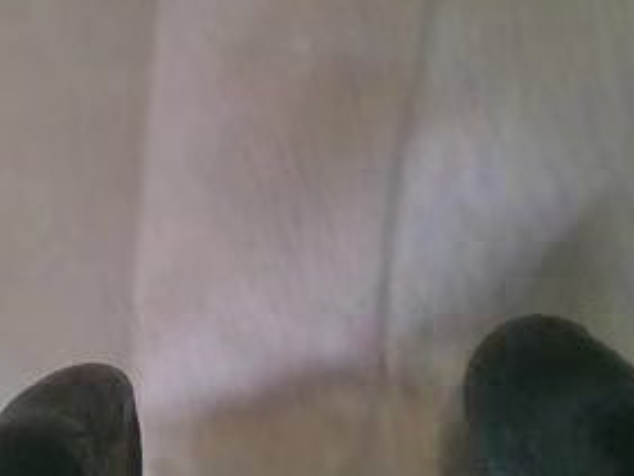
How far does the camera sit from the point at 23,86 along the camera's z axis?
0.245 meters

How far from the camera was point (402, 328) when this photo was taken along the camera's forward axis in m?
0.112

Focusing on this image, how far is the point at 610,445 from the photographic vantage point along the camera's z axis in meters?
0.076

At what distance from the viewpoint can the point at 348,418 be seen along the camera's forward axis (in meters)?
0.110

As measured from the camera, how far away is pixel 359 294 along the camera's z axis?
11.4cm

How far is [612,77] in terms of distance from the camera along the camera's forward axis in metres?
0.107

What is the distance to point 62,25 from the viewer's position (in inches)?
9.27

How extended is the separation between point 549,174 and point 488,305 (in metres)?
0.016

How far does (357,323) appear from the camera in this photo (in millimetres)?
114

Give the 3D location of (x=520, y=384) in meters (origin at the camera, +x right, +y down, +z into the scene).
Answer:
(0.020, 0.014, 0.091)

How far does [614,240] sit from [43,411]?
6.5 centimetres

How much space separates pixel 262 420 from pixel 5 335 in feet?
0.540

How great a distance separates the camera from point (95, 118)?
228mm

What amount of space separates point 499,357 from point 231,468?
0.038 meters

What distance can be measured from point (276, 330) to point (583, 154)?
43 millimetres

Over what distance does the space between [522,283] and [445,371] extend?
1.3cm

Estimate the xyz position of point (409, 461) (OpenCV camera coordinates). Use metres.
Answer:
(0.010, 0.025, 0.104)

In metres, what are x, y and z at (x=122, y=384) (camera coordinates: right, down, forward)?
(-0.020, 0.015, 0.093)
